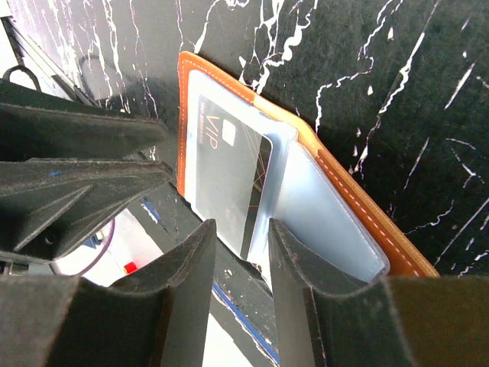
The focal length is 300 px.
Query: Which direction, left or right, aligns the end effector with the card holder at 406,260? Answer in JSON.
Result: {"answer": "right"}
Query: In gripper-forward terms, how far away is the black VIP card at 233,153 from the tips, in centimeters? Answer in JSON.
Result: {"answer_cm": 2.6}
